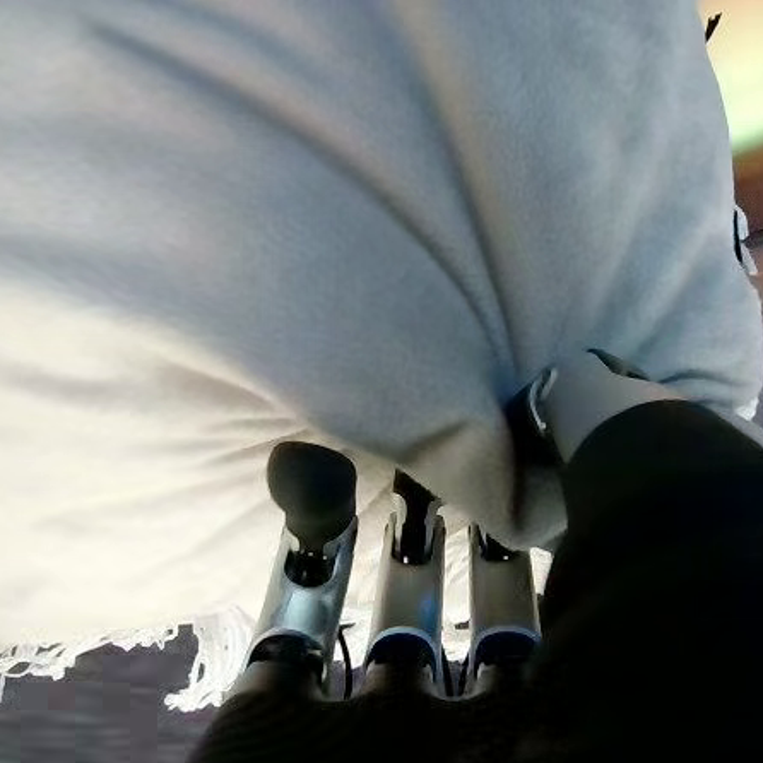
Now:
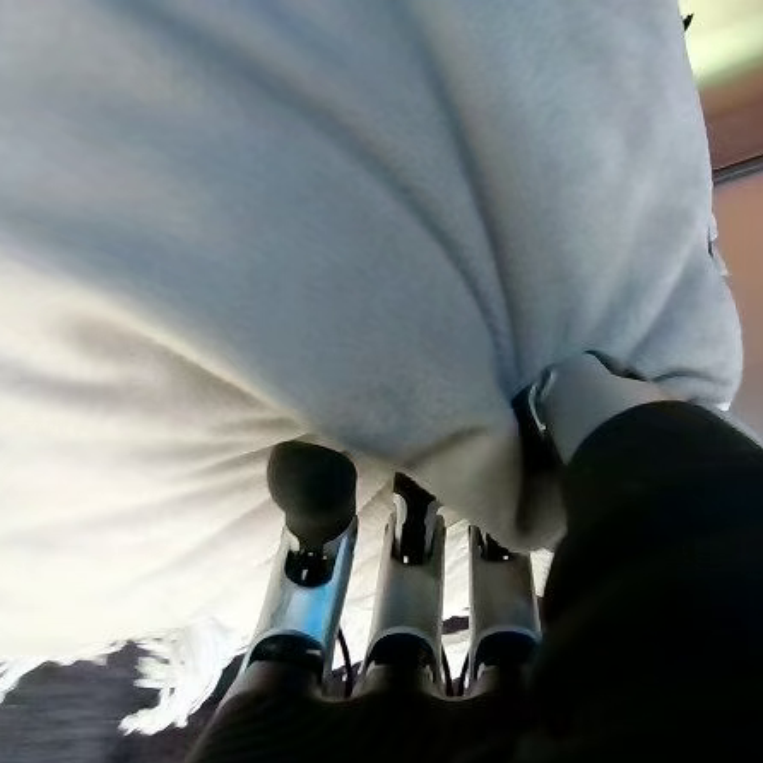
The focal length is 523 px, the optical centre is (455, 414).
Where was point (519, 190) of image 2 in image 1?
moved
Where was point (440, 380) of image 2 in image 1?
moved
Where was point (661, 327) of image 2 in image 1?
moved
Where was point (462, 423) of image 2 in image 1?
moved
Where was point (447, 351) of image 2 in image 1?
moved
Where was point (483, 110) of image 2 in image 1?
moved
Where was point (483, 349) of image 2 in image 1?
moved
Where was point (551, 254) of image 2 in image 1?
moved
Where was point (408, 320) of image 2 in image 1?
moved
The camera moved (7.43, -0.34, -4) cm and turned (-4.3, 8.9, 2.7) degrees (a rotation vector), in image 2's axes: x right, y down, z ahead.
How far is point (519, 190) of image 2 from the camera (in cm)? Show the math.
Match in image 1: it moved, so can't triangulate
Depth ≈ 9.1 cm
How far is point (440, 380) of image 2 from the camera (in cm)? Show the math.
Match in image 1: it moved, so can't triangulate
Depth ≈ 8.7 cm
